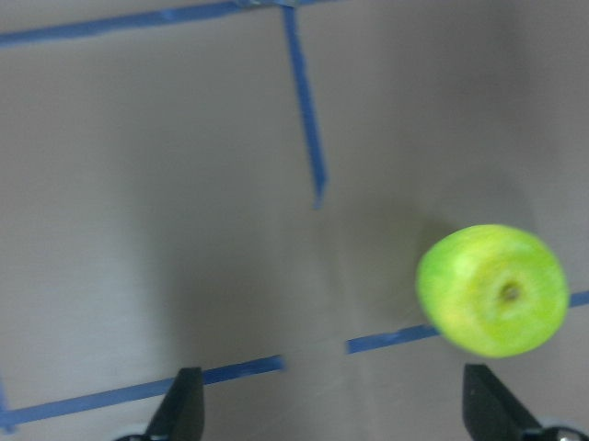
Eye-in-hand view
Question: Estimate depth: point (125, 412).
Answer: Roughly 291 mm.

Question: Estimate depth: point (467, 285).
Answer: Roughly 244 mm.

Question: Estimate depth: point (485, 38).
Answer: Roughly 294 mm.

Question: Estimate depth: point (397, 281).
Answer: Roughly 300 mm.

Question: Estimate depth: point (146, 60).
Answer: Roughly 278 mm.

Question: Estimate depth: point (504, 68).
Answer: Roughly 297 mm.

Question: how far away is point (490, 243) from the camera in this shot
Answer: Roughly 247 mm.

